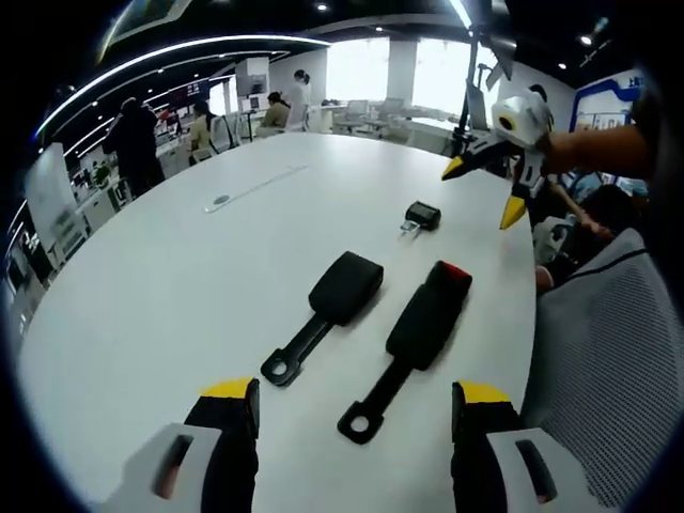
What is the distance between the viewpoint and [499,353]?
0.195 meters

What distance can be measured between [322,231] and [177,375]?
26.9cm

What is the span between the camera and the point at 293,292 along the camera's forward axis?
247mm

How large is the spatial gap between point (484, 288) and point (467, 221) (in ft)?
0.535

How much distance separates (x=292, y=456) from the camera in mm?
131

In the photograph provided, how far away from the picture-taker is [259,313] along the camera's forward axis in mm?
225

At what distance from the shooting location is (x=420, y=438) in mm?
144

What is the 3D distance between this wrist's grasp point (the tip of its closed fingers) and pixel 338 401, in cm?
7.2

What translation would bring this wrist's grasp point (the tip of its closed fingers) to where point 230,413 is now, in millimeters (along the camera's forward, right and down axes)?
(-48, -52, -4)

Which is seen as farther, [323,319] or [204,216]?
[204,216]

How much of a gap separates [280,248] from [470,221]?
330mm

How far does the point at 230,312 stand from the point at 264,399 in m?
0.106

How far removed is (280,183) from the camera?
17.99 inches

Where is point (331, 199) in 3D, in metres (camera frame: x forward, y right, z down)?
(0.399, -0.038, -0.138)

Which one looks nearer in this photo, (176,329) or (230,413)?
(230,413)

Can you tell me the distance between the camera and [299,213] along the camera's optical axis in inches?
14.30

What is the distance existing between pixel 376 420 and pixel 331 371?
0.059 m

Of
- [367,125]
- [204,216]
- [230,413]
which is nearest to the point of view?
[230,413]

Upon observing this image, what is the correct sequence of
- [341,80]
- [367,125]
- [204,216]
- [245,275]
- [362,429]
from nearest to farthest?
[362,429], [245,275], [204,216], [367,125], [341,80]

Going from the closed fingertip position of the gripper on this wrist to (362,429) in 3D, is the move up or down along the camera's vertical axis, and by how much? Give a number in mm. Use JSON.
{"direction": "down", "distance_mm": 64}

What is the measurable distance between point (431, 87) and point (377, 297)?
424.1 centimetres

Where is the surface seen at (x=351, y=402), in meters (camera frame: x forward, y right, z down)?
(0.167, -0.001, 0.106)

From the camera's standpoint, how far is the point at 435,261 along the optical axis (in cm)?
29.0

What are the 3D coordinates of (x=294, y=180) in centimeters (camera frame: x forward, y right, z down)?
(46.6, -13.0, -21.2)

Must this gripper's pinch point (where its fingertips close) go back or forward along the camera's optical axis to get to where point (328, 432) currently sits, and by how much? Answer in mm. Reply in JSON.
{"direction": "forward", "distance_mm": 33}

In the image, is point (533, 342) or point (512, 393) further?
point (533, 342)

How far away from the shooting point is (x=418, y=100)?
2954 millimetres
